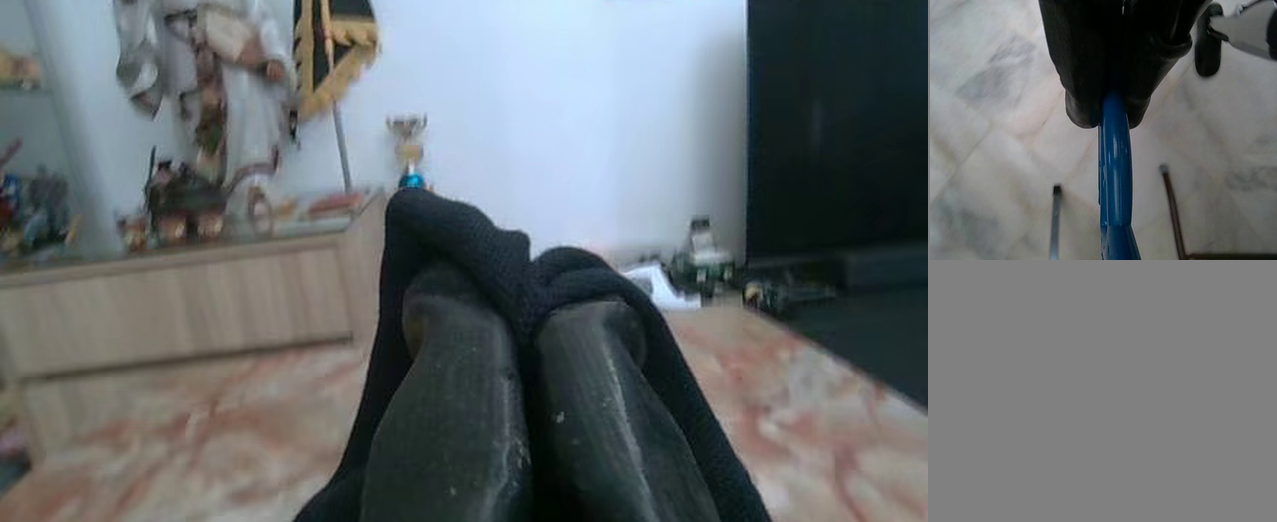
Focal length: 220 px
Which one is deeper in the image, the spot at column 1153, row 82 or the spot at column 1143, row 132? the spot at column 1143, row 132
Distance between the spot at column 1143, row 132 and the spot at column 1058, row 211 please 32.6cm
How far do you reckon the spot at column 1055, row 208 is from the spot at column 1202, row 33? 60.1cm
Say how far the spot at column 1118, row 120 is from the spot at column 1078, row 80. 1.8cm
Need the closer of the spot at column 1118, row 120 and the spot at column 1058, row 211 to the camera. the spot at column 1118, row 120
